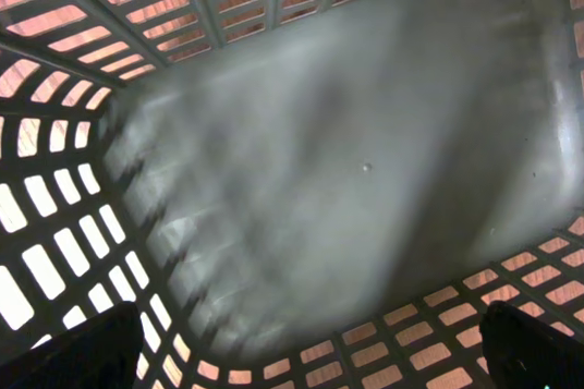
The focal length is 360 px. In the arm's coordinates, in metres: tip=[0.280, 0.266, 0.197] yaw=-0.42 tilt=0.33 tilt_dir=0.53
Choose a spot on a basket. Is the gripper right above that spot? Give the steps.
Basket: at (58, 256)
Where the gripper would land: (262, 196)
Offset right in the picture ≈ -0.108 m
Offset up in the picture ≈ -0.014 m
Picture right, in the arm's axes = (cos(yaw), sin(yaw)) = (cos(-0.42), sin(-0.42)) = (0.913, -0.408)
Picture up, in the arm's axes = (-sin(yaw), cos(yaw)) = (0.408, 0.913)
Move = offset right * picture right + offset up * picture up = -0.108 * (0.913, -0.408) + (-0.014) * (0.408, 0.913) = (-0.104, 0.031) m
Goal = tip + move = (0.280, 0.266) + (-0.104, 0.031) = (0.176, 0.297) m
Length of the move = sqrt((-0.104)^2 + 0.031^2) = 0.109 m
Lined up (within 0.02 m)? 0.109 >= 0.02, so no
